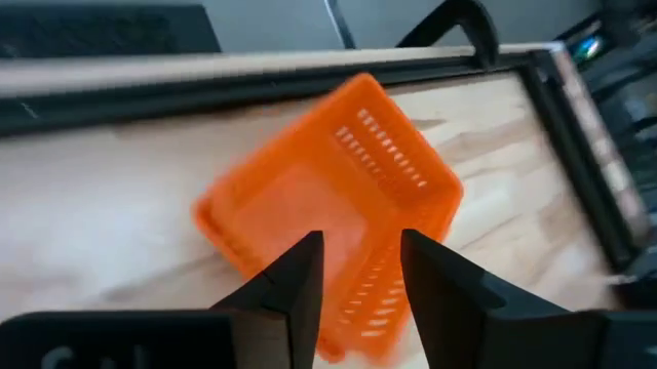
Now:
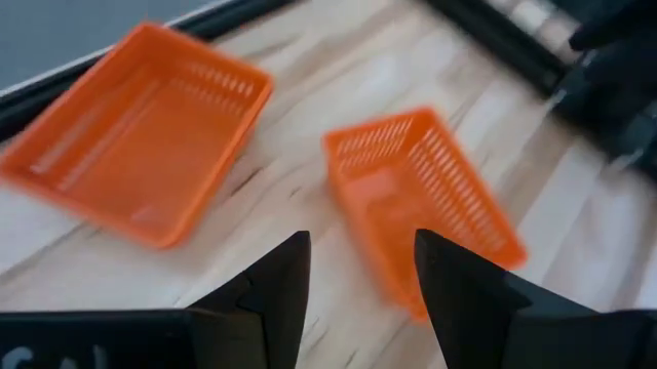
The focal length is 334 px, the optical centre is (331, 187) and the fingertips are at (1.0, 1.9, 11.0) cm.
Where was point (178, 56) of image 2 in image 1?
[374, 119]
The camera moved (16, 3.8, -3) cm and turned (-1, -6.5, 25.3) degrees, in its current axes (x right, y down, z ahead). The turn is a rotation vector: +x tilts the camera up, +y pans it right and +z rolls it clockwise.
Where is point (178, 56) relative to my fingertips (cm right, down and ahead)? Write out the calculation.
Same point in image 1: (374, 119)
Lens distortion: small
Corrected for the turn = (374, 119) rotated by (1, 6.5, -25.3) degrees = (377, 92)
Parallax in x = 377 - 178 = 199 px
Pixels from centre = 377 - 331 = 46 px
Depth = (focal length * move right - pixels from centre * move ahead) / parallax = (334 * 16 - 46 * (-3)) / 199 = (5344 - (-138)) / 199 = 5482 / 199 = 27.5 cm
Right of the camera ≈ -12.8 cm
Down from the camera ≈ -10.9 cm
Offset = (right, down, depth) - fingertips = (-12.8, -10.9, 27.5) - (1.0, 1.9, 11.0) = (-13.8, -12.8, 16.5) cm
Between the fingers? no
